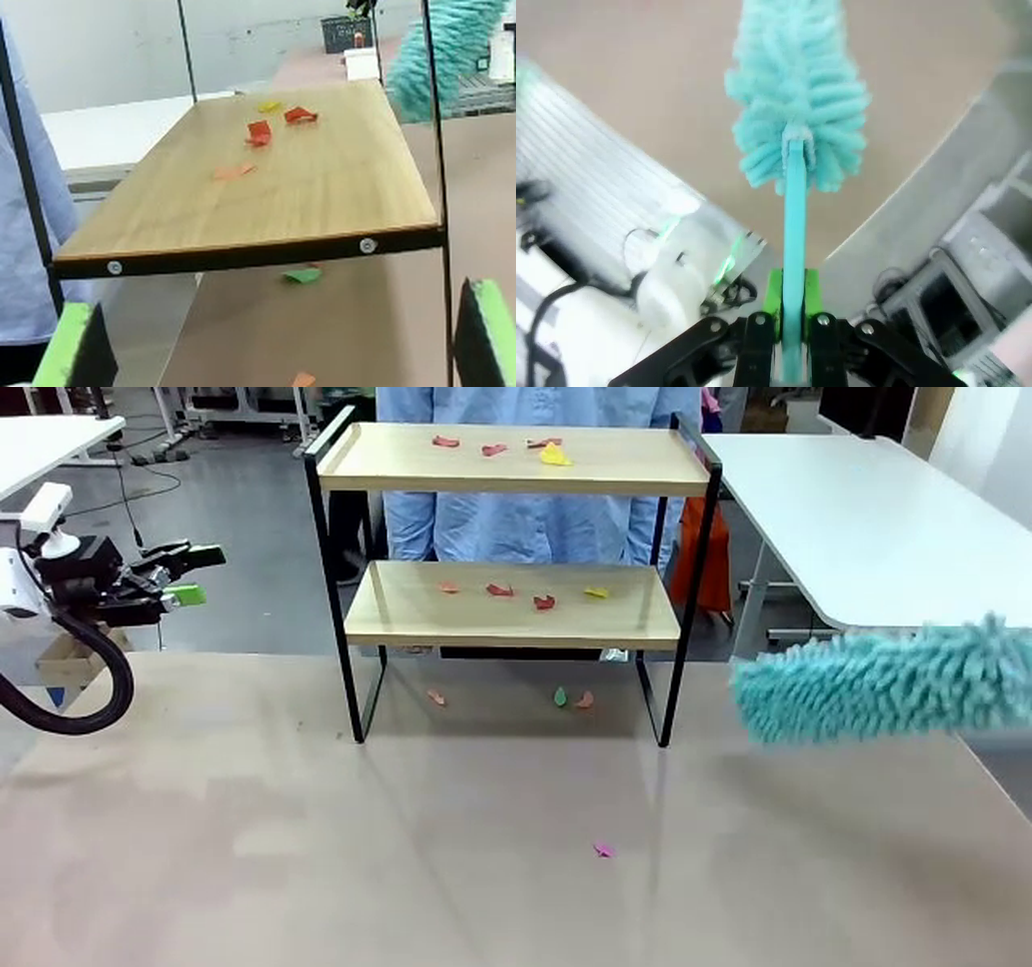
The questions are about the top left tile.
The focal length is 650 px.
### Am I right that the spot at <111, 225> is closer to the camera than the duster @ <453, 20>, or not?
Yes

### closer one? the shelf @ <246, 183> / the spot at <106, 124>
The shelf @ <246, 183>

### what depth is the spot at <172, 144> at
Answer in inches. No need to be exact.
Around 21 in

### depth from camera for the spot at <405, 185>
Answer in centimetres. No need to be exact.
Around 37 cm

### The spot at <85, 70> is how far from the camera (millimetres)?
Around 2669 mm

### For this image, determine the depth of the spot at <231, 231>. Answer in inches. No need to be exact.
Around 13 in

